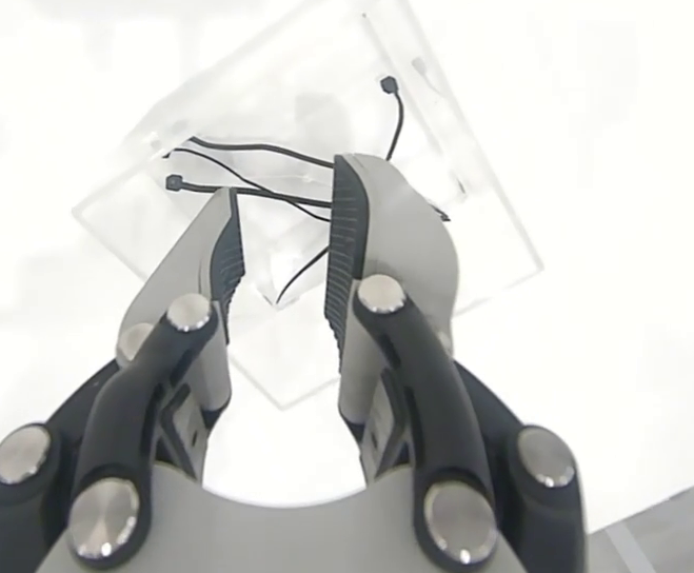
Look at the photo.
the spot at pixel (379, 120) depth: 0.147 meters
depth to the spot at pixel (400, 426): 0.078 meters
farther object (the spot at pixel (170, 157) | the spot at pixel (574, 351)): The spot at pixel (574, 351)
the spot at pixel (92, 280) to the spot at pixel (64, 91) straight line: 0.071 meters
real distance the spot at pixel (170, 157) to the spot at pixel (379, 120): 0.069 meters
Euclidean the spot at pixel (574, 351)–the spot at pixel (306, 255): 0.135 meters
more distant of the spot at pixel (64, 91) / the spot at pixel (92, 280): The spot at pixel (92, 280)
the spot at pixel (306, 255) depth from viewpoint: 0.175 meters
